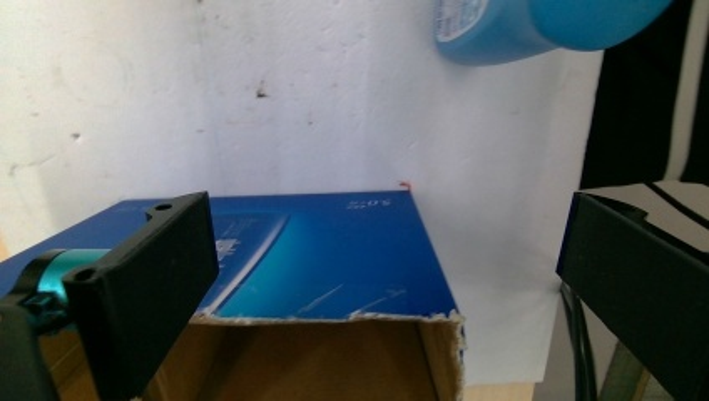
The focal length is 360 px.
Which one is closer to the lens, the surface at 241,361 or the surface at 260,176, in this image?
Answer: The surface at 241,361.
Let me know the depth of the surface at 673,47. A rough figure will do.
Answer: 31 centimetres.
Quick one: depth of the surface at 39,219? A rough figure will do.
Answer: 31 centimetres.
